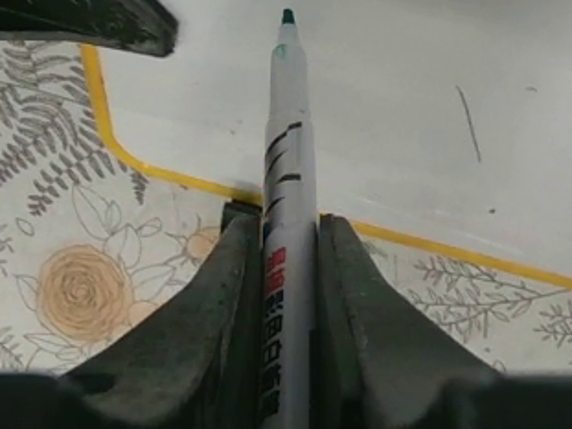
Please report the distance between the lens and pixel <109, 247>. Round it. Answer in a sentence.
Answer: The scene depth at pixel <109, 247> is 13 inches.
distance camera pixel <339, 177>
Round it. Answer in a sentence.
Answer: Relative to the camera, pixel <339, 177> sits at a depth of 10 inches.
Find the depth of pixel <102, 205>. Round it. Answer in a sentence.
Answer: Looking through the camera, pixel <102, 205> is about 13 inches away.
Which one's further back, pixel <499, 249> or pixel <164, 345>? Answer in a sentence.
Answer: Of the pair pixel <499, 249> and pixel <164, 345>, the one farther out is pixel <499, 249>.
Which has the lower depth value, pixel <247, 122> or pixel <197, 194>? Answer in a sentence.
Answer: Of pixel <247, 122> and pixel <197, 194>, nearest the camera position is pixel <247, 122>.
